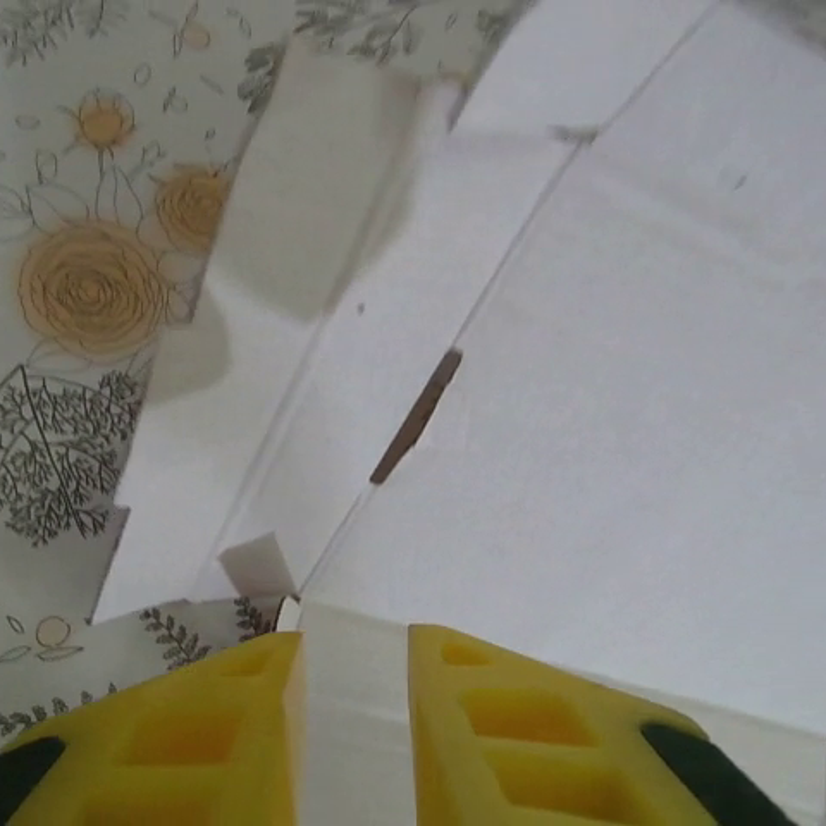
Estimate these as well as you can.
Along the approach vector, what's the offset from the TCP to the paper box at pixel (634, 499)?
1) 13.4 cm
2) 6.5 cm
2
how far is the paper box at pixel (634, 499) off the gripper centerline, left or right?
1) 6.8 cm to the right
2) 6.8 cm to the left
1
